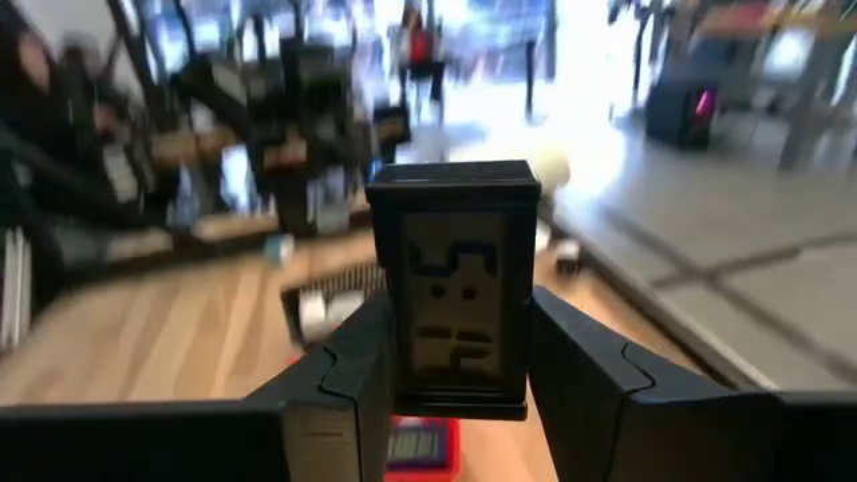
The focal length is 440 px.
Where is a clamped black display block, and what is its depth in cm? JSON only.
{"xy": [453, 209], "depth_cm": 8.8}
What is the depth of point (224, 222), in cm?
81.0
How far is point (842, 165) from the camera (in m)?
2.599
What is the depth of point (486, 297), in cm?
9.4
